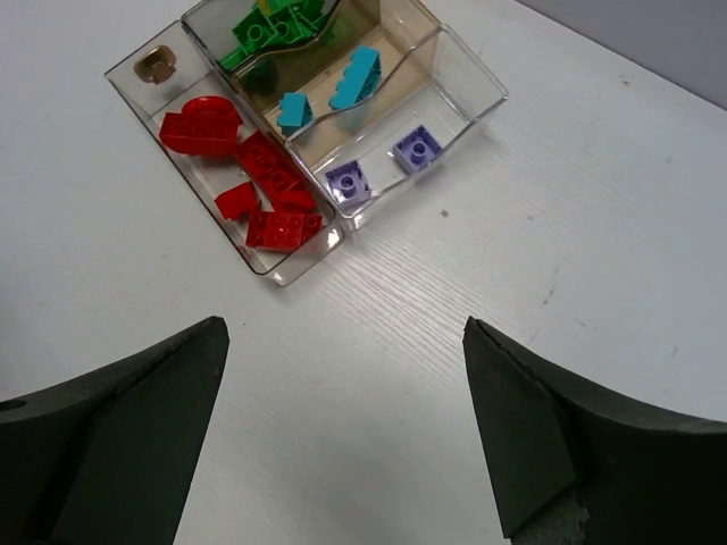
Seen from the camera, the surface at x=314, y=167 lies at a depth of 40.4 centimetres.
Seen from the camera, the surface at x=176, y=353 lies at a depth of 11.1 centimetres.
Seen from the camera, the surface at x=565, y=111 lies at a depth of 39.8 centimetres.
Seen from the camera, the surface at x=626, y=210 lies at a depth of 37.7 centimetres.
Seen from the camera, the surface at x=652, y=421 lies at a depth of 6.8 centimetres.
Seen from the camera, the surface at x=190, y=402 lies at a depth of 12.0 centimetres.
